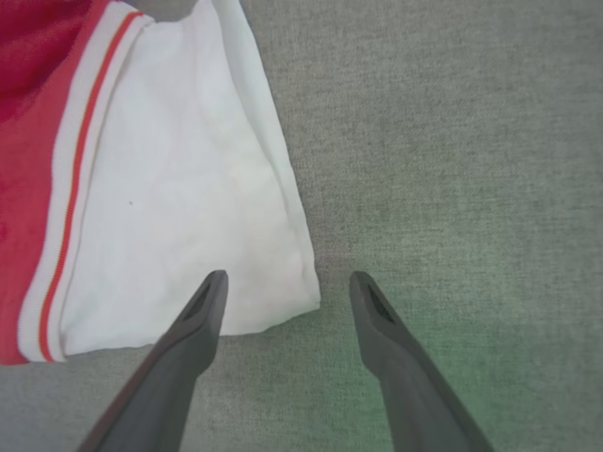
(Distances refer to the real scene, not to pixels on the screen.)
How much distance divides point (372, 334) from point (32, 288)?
5.80 inches

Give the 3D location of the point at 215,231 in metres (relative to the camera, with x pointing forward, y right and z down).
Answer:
(0.123, -0.034, 0.002)

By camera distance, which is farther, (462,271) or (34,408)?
(34,408)

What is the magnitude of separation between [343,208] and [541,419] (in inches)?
3.78

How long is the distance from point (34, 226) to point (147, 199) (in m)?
0.06

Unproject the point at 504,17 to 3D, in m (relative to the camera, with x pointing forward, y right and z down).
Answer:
(0.115, 0.075, -0.077)

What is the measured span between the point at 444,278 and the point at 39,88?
19.1 cm

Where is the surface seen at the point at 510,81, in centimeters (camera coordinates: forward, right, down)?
(11.2, 7.4, -5.1)

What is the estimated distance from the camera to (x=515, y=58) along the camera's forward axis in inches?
4.44

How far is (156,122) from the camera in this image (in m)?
0.13

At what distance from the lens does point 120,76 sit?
131mm

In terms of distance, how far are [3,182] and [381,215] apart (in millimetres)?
173

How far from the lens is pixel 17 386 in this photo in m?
0.14

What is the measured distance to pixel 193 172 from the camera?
12.4 centimetres

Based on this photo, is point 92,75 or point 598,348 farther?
point 92,75

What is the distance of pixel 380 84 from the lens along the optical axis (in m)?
0.12

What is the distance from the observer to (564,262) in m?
0.10

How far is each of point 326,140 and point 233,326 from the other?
8.2 centimetres

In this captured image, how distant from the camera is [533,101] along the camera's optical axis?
0.11 meters

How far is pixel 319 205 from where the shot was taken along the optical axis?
0.12 metres
